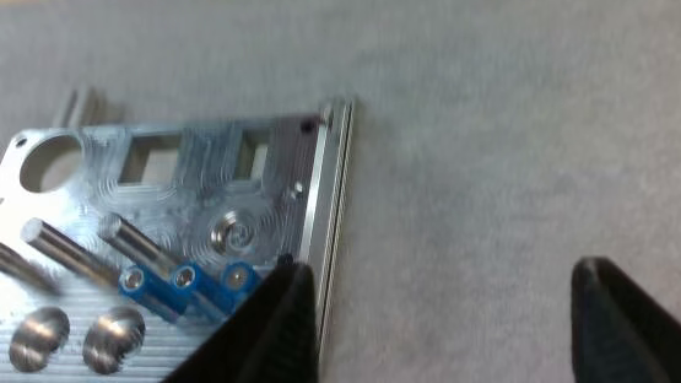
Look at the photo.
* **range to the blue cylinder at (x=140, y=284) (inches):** 16
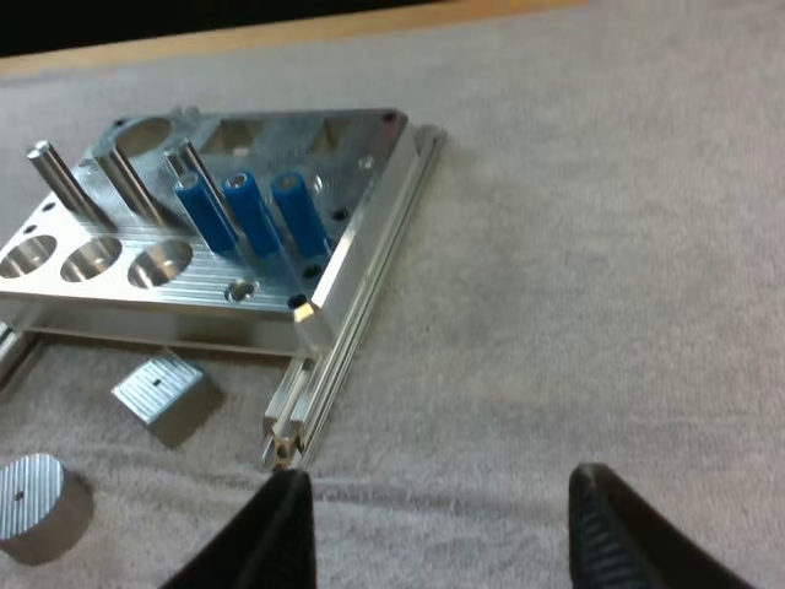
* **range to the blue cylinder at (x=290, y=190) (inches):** 15
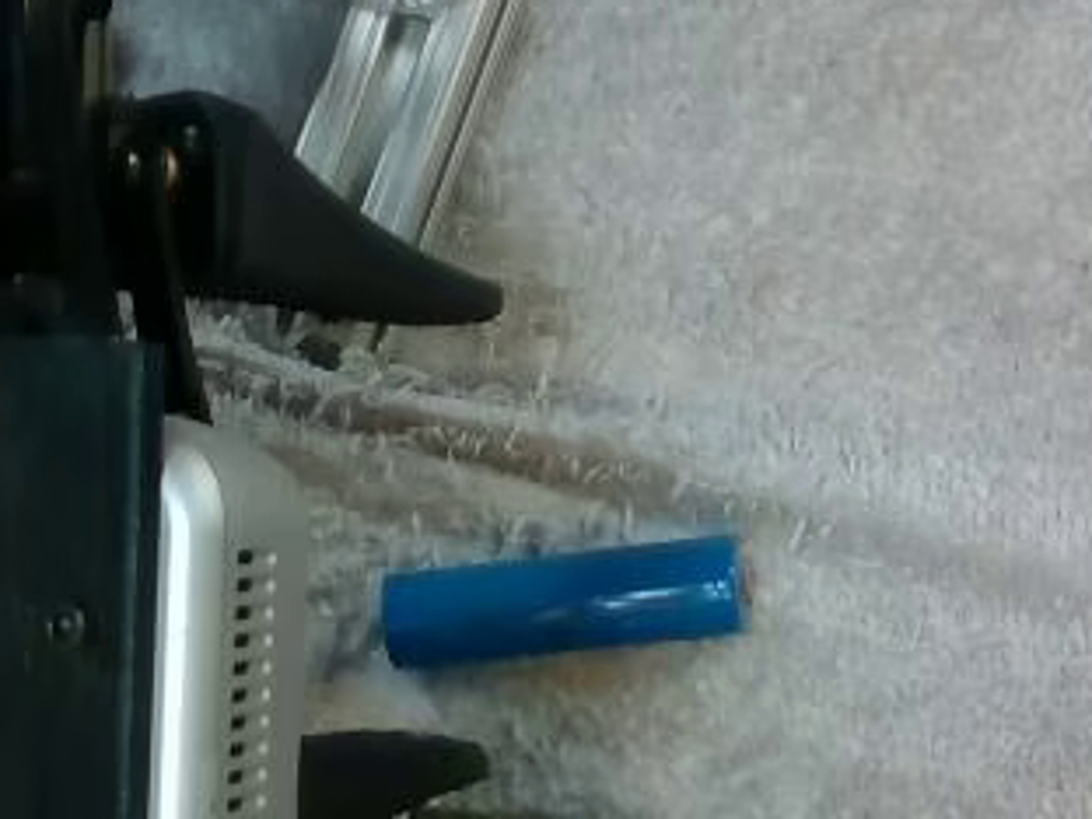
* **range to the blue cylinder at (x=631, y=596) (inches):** 15
